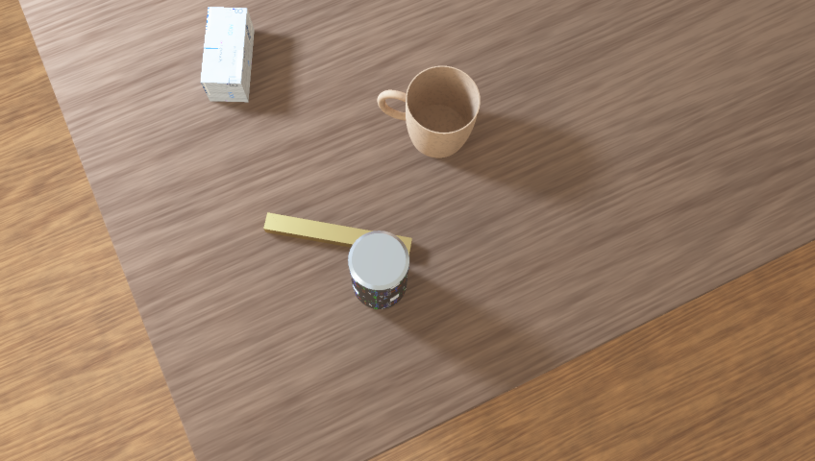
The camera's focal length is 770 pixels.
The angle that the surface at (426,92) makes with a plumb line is 5 deg.
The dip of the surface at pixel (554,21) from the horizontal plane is 0 deg.
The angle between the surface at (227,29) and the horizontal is 0 deg.
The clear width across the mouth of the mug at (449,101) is 3.4 inches.
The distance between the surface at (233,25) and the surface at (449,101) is 11.4 inches.
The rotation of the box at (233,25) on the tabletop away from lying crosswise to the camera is 89 deg.
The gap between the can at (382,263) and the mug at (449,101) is 5.4 inches.
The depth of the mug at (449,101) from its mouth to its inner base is 3.6 inches.
